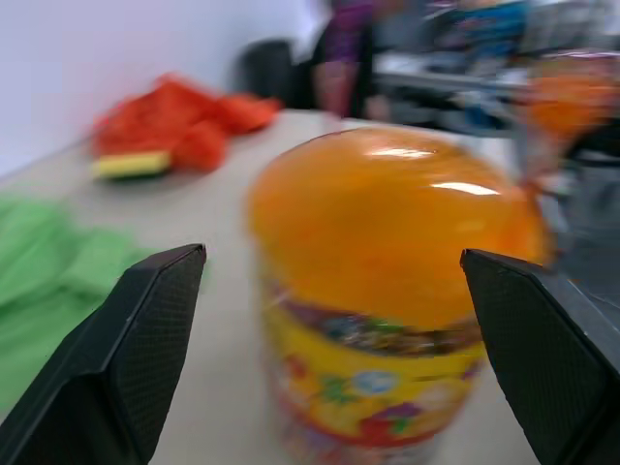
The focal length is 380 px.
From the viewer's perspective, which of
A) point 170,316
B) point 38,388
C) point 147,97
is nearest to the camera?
point 38,388

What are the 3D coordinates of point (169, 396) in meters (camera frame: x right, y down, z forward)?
(-0.027, 0.032, 0.074)

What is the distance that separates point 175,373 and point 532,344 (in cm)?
7.0

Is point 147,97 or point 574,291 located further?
point 147,97

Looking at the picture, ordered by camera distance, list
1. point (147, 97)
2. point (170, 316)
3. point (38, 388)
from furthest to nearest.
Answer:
point (147, 97), point (170, 316), point (38, 388)

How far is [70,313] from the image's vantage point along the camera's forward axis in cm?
34.7

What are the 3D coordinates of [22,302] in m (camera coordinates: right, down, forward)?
(-0.267, 0.066, 0.352)

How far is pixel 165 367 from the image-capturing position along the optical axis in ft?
0.239

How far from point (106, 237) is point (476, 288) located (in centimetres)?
44.0

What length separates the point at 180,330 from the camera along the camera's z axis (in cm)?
8.1

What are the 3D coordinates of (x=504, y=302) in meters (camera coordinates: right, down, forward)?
(0.042, 0.015, 0.081)

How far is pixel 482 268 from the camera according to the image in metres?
0.092

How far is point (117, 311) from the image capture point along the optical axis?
6.4 cm

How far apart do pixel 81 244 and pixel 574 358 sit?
47.0 centimetres

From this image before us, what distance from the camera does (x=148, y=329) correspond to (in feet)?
0.216

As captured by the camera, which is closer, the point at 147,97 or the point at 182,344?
the point at 182,344

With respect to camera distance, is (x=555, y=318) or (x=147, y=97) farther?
(x=147, y=97)

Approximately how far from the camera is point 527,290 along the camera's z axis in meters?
0.072

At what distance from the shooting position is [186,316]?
86mm

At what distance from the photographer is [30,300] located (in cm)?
35.4

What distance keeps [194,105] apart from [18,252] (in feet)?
1.449
